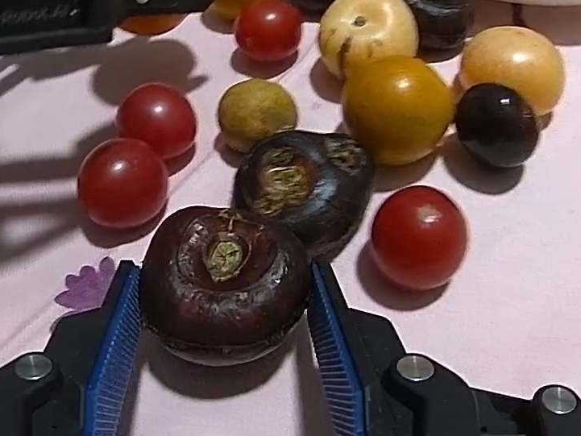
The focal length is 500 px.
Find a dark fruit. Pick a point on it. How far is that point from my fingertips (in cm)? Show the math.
Where the fingertips would meet: pixel (230, 285), depth ≈ 12.9 cm
Dark fruit: pixel (224, 295), depth ≈ 10.8 cm
Forward = object depth - fingertip depth = 10.8 - 12.9 = -2.1 cm
Right of the fingertips ≈ -0.2 cm
Down from the fingertips ≈ -0.4 cm
Total distance = √(forward² + right² + down²) = √((-2.1)² + (-0.2)² + (-0.4)²) = 2.1 cm
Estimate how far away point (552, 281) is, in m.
0.13
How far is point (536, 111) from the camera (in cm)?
15.9
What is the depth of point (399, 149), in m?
0.15
